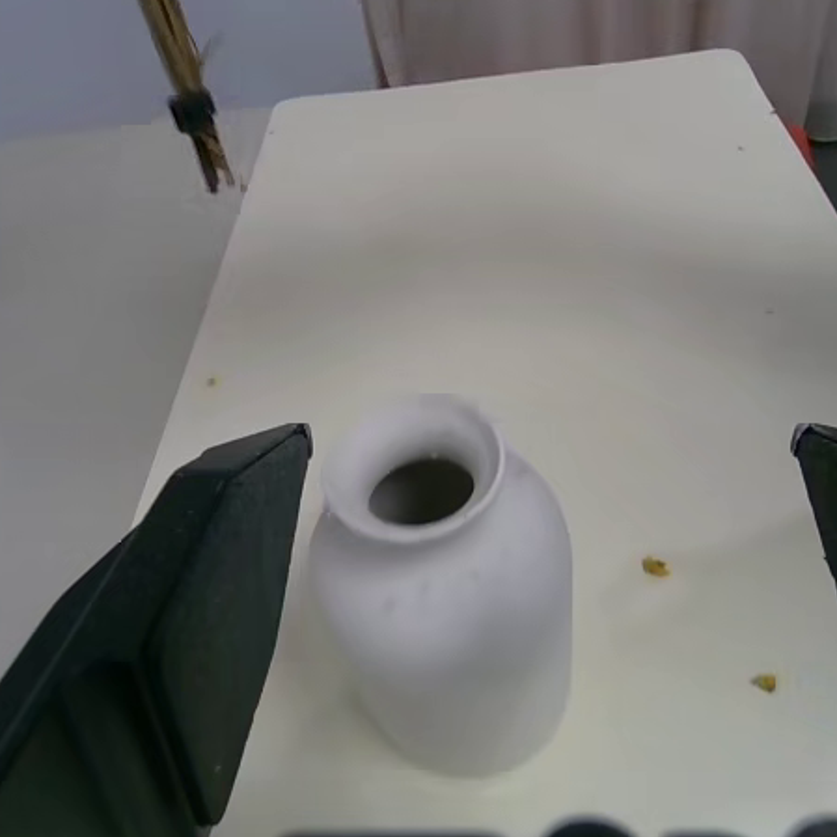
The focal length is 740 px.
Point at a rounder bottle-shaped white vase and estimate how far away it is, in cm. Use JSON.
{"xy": [439, 550], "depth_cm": 18.1}
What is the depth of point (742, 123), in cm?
52.7
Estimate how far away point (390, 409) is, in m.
0.20
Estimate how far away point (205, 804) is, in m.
0.07
